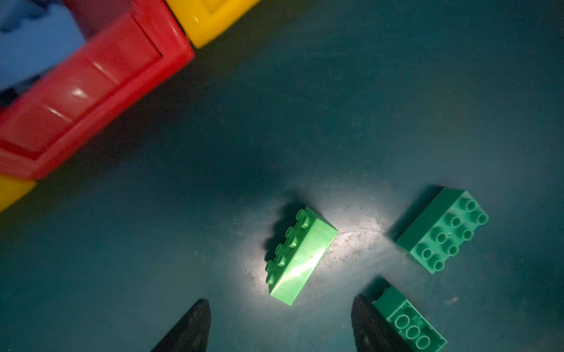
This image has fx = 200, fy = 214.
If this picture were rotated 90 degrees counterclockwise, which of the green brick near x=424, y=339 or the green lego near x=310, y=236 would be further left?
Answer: The green lego
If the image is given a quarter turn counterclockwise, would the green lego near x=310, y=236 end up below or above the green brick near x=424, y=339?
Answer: Below
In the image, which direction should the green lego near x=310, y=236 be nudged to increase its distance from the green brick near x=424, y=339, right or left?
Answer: Left
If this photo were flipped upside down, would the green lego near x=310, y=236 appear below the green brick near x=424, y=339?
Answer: Yes
